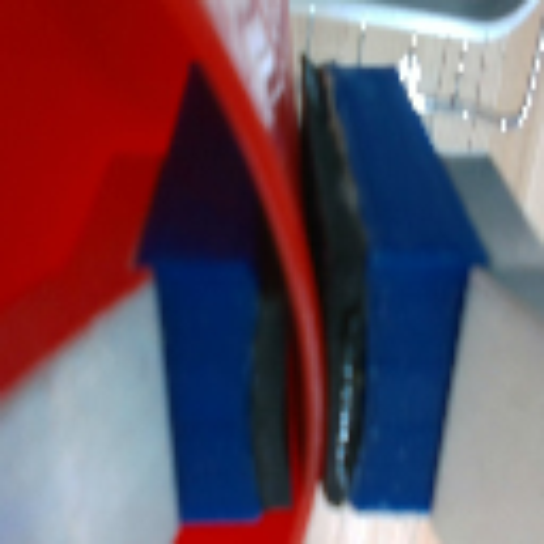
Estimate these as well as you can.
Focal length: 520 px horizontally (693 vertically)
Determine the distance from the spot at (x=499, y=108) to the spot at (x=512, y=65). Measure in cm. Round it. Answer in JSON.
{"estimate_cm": 2}
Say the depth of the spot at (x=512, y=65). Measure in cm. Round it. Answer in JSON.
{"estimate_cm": 32}
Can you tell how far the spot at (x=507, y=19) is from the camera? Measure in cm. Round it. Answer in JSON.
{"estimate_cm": 31}
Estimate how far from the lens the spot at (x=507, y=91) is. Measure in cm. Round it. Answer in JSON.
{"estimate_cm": 32}
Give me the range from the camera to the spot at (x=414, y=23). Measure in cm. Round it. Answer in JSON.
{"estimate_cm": 31}
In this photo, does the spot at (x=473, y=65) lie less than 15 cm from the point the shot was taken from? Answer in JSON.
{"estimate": false}
